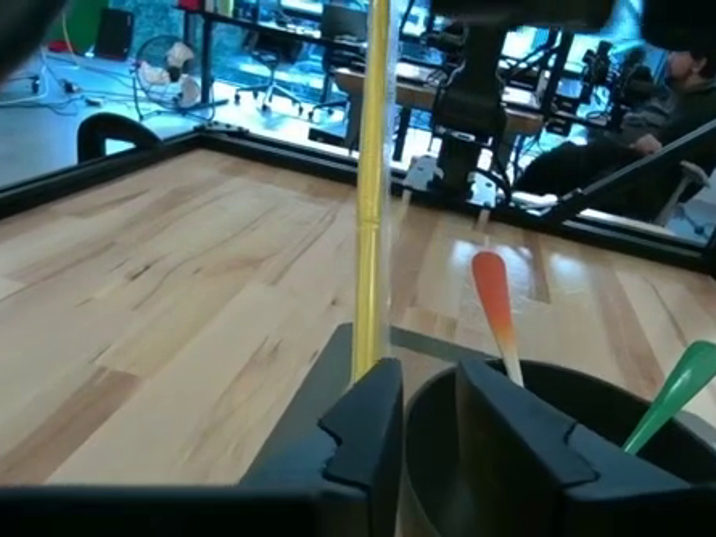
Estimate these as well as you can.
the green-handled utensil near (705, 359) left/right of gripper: right
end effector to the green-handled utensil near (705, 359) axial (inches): 5.0
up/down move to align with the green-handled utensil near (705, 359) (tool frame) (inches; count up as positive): -2.3
